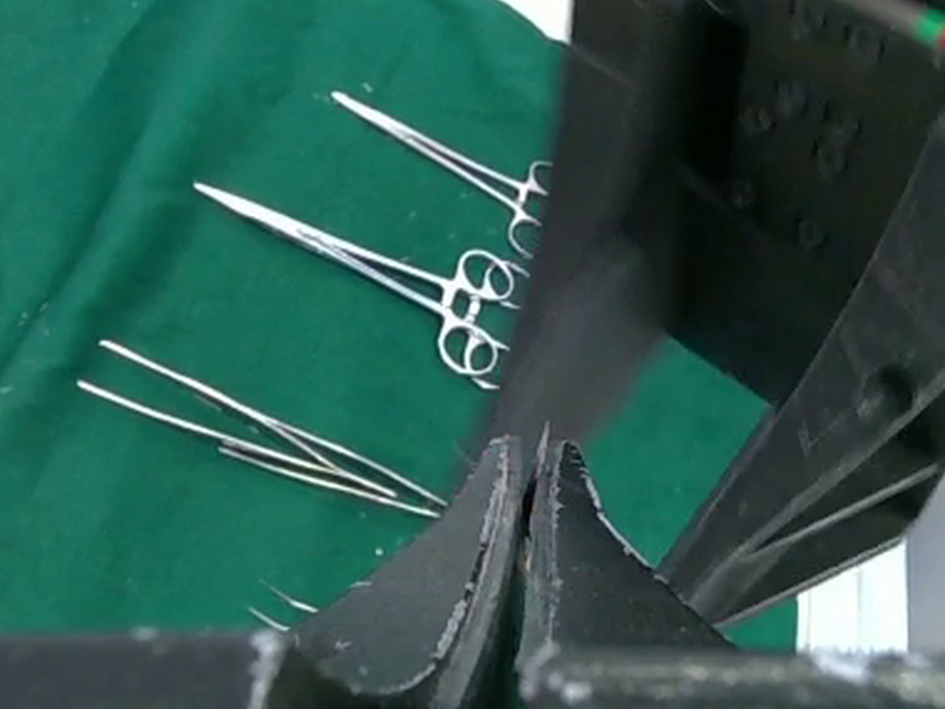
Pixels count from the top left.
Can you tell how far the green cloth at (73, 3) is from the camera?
444 mm.
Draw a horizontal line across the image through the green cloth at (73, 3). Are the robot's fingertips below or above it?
Below.
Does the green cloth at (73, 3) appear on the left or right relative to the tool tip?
Left.
